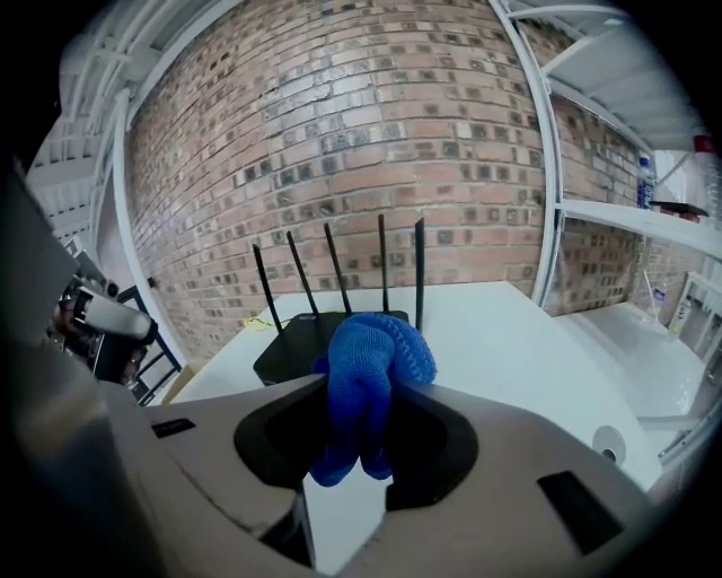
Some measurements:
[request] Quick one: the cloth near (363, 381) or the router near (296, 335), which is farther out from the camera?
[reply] the router
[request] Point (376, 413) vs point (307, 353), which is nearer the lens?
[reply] point (376, 413)
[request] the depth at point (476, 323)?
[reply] 0.328 m
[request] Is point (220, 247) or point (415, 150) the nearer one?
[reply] point (415, 150)
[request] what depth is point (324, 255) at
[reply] 0.557 m
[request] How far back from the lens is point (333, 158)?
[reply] 0.427 m
